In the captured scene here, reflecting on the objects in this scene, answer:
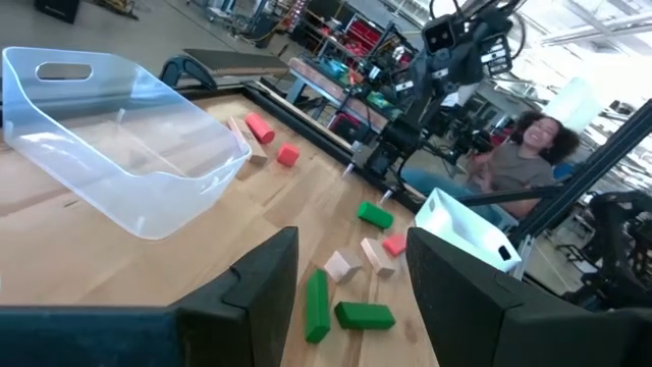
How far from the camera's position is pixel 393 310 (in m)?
0.428

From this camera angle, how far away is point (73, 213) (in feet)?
0.922

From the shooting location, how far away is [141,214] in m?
0.287

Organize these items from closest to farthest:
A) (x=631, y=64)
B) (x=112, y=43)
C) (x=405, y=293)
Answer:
(x=405, y=293)
(x=112, y=43)
(x=631, y=64)

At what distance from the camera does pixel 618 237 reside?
0.750 m

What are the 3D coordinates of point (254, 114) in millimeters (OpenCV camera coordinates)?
(-144, -140, 642)

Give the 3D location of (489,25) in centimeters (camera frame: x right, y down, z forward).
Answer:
(26.7, -26.6, 54.1)

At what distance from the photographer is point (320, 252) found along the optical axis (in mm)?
441

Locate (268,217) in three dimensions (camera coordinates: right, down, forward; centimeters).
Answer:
(-7.9, 4.1, 44.0)

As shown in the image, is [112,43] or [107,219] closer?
[107,219]

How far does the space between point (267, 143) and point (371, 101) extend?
1390 millimetres

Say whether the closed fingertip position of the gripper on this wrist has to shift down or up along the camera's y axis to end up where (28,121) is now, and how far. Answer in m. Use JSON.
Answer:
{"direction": "up", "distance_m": 0.075}

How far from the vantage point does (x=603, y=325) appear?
4.2cm

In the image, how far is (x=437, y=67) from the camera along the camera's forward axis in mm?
598

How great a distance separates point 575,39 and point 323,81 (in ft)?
13.939

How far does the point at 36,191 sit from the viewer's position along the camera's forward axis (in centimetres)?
27.8

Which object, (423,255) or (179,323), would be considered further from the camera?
(423,255)

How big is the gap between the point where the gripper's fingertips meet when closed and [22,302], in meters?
0.235

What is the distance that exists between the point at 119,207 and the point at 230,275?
27.2 cm

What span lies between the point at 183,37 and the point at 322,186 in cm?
449.0

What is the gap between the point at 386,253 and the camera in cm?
54.5

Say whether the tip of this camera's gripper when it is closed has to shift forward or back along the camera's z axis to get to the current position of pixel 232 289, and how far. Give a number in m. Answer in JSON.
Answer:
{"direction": "back", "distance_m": 0.045}

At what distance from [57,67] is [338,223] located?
396 mm

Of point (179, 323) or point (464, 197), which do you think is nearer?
point (179, 323)

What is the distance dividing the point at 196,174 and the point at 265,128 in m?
0.223

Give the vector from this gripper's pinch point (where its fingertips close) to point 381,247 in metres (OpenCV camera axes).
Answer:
(0.080, 0.083, 0.449)

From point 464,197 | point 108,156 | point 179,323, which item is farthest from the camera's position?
point 464,197
